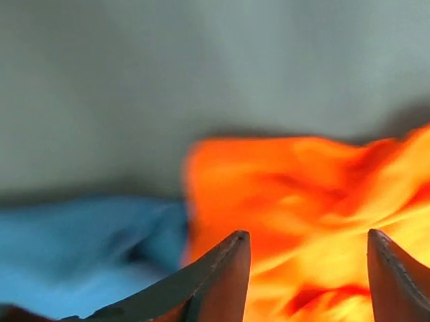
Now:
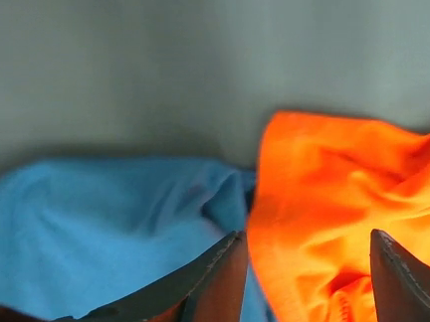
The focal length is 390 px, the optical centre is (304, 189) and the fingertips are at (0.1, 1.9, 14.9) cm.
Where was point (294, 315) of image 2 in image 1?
out of view
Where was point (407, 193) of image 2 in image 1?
[352, 209]
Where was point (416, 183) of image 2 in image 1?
[360, 198]
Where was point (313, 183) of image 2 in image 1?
[252, 209]
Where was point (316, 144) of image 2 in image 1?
[250, 168]
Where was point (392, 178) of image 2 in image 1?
[334, 195]
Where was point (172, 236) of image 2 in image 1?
[103, 283]
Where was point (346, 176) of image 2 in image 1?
[286, 198]
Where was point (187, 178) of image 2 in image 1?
[113, 219]
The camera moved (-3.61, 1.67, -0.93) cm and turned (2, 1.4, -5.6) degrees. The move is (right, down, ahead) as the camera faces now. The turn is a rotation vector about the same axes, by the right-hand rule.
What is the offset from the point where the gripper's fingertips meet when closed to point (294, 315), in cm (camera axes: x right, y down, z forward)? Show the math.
In image 1: out of view, so can't triangulate
Depth ≈ 23.4 cm
Right of the camera = (x - centre x) * depth / focal length = (294 - 304) * 23.4 / 390 = -0.6 cm
Down from the camera = (y - centre y) * depth / focal length = (315 - 189) * 23.4 / 390 = 7.6 cm
Offset = (right, down, depth) - fingertips = (-0.6, 7.6, 23.4) - (0.1, 1.9, 14.9) = (-0.7, 5.7, 8.5) cm
Would closing now pinch that exact spot? no
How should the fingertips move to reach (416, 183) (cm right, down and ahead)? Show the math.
In image 1: (360, 198)
Lens distortion: small
Without the rotation = (360, 198) rotated by (-2, -1.4, 5.6) degrees = (349, 217)
Shift in x = 349 - 416 = -67 px
Pixels from centre = 349 - 304 = 45 px
Depth = (focal length * move right - pixels from centre * move ahead) / shift = (390 * (-3.61) - 45 * (-0.93)) / (-67) = (-1407.9 - (-41.85)) / (-67) = -1366.05 / (-67) = 20.4 cm
Right of the camera = (x - centre x) * depth / focal length = (416 - 304) * 20.4 / 390 = 5.9 cm
Down from the camera = (y - centre y) * depth / focal length = (183 - 189) * 20.4 / 390 = -0.3 cm
Offset = (right, down, depth) - fingertips = (5.9, -0.3, 20.4) - (0.1, 1.9, 14.9) = (5.8, -2.2, 5.5) cm
Would closing now pinch that exact spot? no
